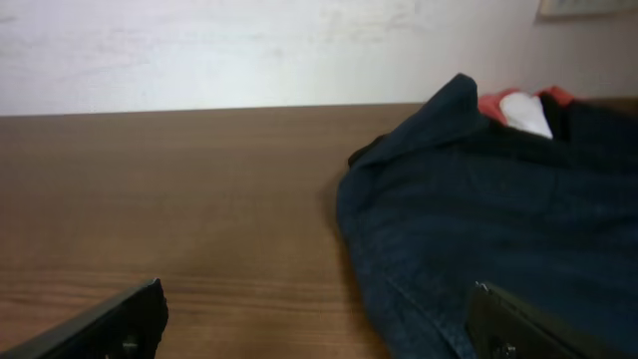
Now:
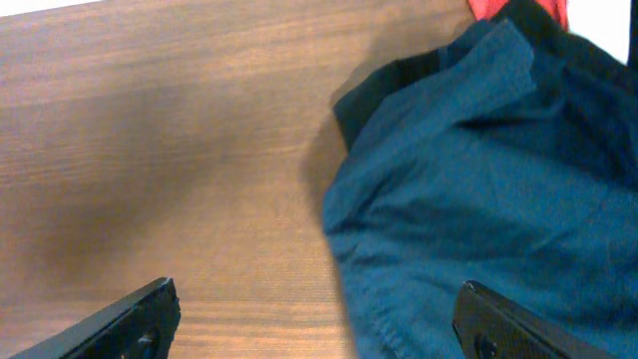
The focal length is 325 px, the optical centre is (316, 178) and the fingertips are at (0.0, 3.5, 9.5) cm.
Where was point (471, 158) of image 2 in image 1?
[453, 162]
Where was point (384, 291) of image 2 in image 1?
[389, 249]
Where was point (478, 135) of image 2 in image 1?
[456, 149]
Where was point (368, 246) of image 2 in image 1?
[375, 218]
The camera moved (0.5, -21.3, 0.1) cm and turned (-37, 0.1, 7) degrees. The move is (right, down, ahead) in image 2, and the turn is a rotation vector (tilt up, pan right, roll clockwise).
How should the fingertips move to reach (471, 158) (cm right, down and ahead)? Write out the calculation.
Match in image 1: (453, 162)
Lens distortion: small
Corrected for the turn = (453, 162) rotated by (37, -0.1, -7) degrees = (477, -118)
Parallax in y = -118 − 158 = -276 px
Pixels from centre = -118 − 178 = -296 px
Depth = (focal length × move down − pixels from centre × move ahead) / parallax = (325 × (-21.3) − (-296) × 0.1) / (-276) = (-6922.5 − (-29.6)) / (-276) = -6892.9 / (-276) = 25.0 cm
Right of the camera = (x − centre x) × depth / focal length = (471 − 316) × 25.0 / 325 = 11.9 cm
Down from the camera = (y − centre y) × depth / focal length = (158 − 178) × 25.0 / 325 = -1.5 cm
From the fingertips = (right, down, depth) − fingertips = (11.9, -1.5, 25.0) − (0.0, 3.5, 9.5) = (11.9, -5.0, 15.5) cm
If I closed now, would that point be between the fingertips? no
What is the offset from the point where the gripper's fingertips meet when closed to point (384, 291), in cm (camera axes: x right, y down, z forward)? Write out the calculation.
Match in image 1: (389, 249)
Lens distortion: small
Corrected for the turn = (389, 249) rotated by (37, -0.1, -7) degrees = (389, 18)
Parallax in y = 18 − 291 = -273 px
Pixels from centre = 18 − 178 = -160 px
Depth = (focal length × move down − pixels from centre × move ahead) / parallax = (325 × (-21.3) − (-160) × 0.1) / (-273) = (-6922.5 − (-16)) / (-273) = -6906.5 / (-273) = 25.3 cm
Right of the camera = (x − centre x) × depth / focal length = (384 − 316) × 25.3 / 325 = 5.3 cm
Down from the camera = (y − centre y) × depth / focal length = (291 − 178) × 25.3 / 325 = 8.8 cm
From the fingertips = (right, down, depth) − fingertips = (5.3, 8.8, 25.3) − (0.0, 3.5, 9.5) = (5.3, 5.3, 15.8) cm
If I closed now, would that point be between the fingertips? no
